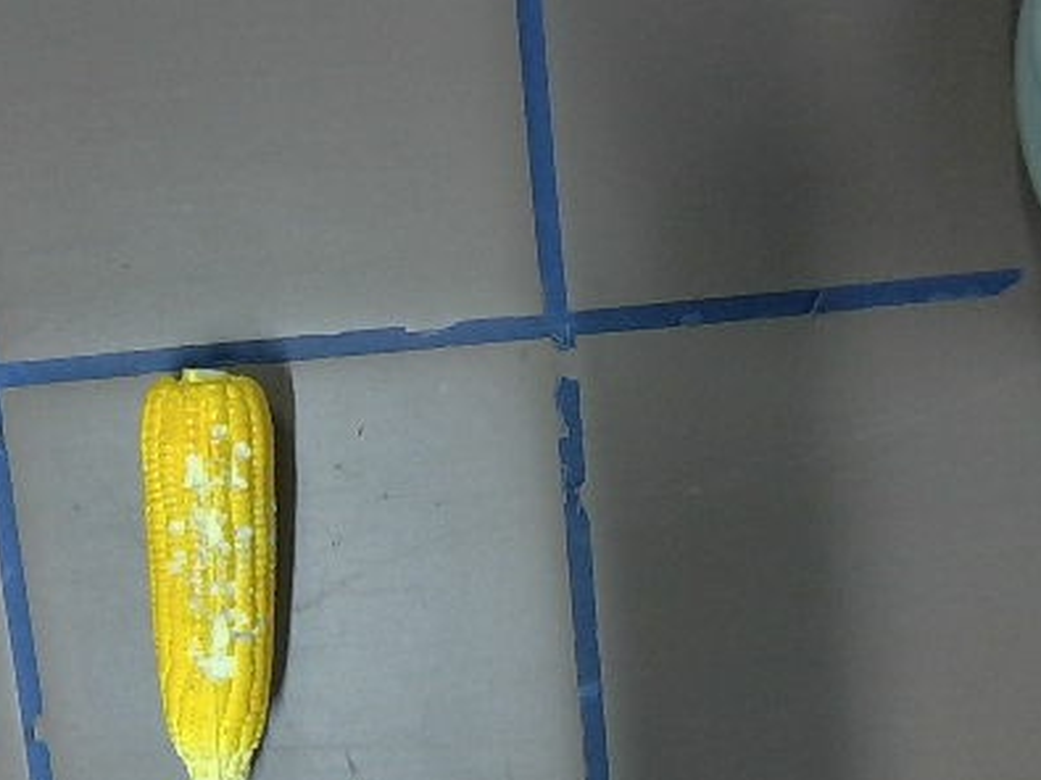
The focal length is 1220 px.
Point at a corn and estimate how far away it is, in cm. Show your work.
Position in the image: (206, 444)
Opposite edges: (152, 594), (273, 590)
Apparent size = √((273 − 152)² + (594 − 590)²) = 121 px
Physical size ≈ 4.6 cm
Distance = focal length × physical size / apparent size = 1220 × 4.6 / 121 = 46.4 cm
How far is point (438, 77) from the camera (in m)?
0.48
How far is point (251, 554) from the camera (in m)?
0.47
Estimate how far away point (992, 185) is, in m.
0.48
